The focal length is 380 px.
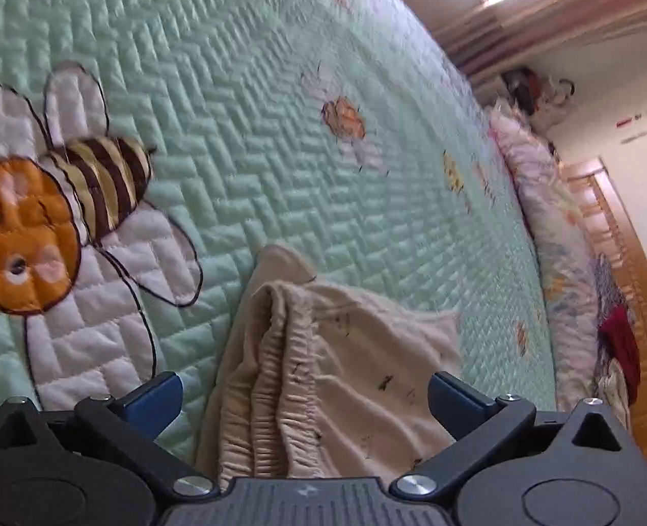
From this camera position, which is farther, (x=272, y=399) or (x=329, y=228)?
(x=329, y=228)

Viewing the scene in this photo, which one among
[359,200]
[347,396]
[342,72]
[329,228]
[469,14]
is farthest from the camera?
[469,14]

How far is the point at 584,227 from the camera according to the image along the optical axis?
1.337 meters

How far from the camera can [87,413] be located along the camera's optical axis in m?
0.077

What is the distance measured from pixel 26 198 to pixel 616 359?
1.315m

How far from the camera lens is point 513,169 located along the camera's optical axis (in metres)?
1.463

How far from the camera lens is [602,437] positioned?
0.067m

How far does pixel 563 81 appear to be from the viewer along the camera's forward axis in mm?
2184

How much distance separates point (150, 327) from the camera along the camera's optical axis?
15.0 cm

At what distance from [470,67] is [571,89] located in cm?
85.6

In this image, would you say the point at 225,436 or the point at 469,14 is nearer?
the point at 225,436

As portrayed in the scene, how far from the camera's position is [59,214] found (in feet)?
0.432

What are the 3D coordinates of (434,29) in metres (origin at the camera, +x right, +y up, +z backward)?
(0.752, 1.562, -2.113)

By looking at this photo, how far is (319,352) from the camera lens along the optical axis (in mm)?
192

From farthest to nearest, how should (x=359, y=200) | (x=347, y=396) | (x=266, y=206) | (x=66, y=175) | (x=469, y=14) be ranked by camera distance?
(x=469, y=14) → (x=359, y=200) → (x=266, y=206) → (x=347, y=396) → (x=66, y=175)

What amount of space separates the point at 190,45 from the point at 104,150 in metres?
0.134

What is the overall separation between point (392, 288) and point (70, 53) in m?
0.301

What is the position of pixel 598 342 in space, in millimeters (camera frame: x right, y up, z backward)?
(844, -224, -921)

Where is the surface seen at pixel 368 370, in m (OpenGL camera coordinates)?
(0.028, -0.067, -0.232)

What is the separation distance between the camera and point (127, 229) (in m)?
0.158

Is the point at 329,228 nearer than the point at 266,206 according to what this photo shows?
No

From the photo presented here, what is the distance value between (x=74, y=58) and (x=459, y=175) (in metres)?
0.662

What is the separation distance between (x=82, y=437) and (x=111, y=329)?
0.219 feet
